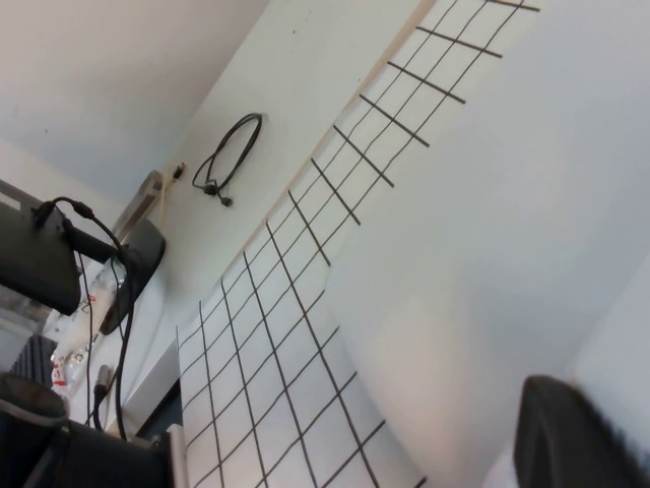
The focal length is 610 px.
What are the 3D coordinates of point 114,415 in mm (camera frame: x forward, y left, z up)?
(755, 254, -192)

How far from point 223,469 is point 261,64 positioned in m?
0.73

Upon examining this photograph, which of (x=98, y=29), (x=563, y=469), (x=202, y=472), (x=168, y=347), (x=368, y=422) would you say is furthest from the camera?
(x=98, y=29)

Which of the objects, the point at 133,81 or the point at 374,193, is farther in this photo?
the point at 133,81

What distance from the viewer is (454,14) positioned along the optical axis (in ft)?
1.86

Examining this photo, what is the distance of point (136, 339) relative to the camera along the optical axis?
0.83 meters

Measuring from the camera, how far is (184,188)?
40.45 inches

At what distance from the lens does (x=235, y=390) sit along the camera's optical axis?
53.9cm

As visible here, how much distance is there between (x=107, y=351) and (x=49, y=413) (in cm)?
44.2

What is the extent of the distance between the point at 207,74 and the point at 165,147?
190 millimetres

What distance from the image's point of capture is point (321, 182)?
614mm

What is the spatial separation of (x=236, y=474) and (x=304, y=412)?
0.08 m

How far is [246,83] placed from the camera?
104.4cm

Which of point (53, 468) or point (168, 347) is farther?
point (168, 347)

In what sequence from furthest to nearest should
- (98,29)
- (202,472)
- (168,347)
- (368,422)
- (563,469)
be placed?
1. (98,29)
2. (168,347)
3. (202,472)
4. (368,422)
5. (563,469)

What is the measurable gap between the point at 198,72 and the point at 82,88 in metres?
0.24

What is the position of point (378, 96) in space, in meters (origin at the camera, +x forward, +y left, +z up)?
(0.611, -0.055, 0.159)

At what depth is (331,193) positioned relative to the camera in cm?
58.4

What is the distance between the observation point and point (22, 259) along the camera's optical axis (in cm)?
77.1

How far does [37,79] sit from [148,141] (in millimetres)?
245

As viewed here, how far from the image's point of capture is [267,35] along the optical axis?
3.576ft

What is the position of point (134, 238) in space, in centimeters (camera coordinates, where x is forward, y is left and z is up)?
(110.3, 33.6, 3.4)

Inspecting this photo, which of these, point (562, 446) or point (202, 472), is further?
point (202, 472)
